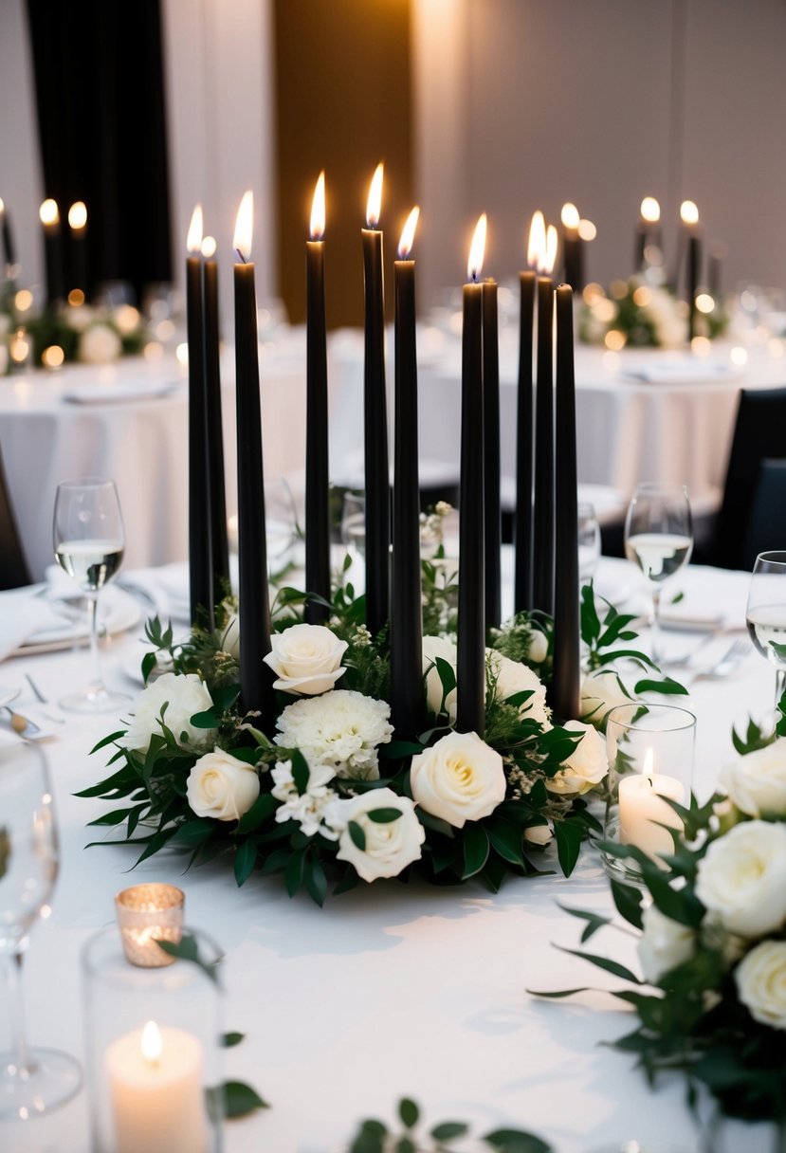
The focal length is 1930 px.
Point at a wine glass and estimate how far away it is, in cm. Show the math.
Position in the image: (89, 565)
Opposite edges: (86, 480), (96, 710)
Size in pixels = √((96 − 86)² + (710 − 480)²) = 230 px
Actual size ≈ 18.2 cm
Depth = focal length × actual size ÷ size in pixels = 1930 × 18.2 ÷ 230 = 152.7 cm
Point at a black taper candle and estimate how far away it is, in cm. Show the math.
Position in the image: (405, 512)
Opposite edges: (405, 245), (405, 738)
Size in pixels = 738 − 245 = 493 px
Actual size ≈ 29.3 cm
Depth = focal length × actual size ÷ size in pixels = 1930 × 29.3 ÷ 493 = 114.7 cm
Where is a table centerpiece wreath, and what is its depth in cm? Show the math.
Position in the image: (354, 756)
Opposite edges: (82, 793), (681, 690)
Size in pixels = √((681 − 82)² + (793 − 690)²) = 608 px
Actual size ≈ 37.0 cm
Depth = focal length × actual size ÷ size in pixels = 1930 × 37.0 ÷ 608 = 117.5 cm
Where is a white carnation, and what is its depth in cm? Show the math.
Position in the image: (338, 731)
Opposite edges: (277, 721), (389, 741)
Size in pixels = √((389 − 277)² + (741 − 721)²) = 114 px
Actual size ≈ 6.7 cm
Depth = focal length × actual size ÷ size in pixels = 1930 × 6.7 ÷ 114 = 113.4 cm
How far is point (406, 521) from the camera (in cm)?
114.4
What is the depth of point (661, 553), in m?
1.61
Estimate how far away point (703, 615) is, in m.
1.67
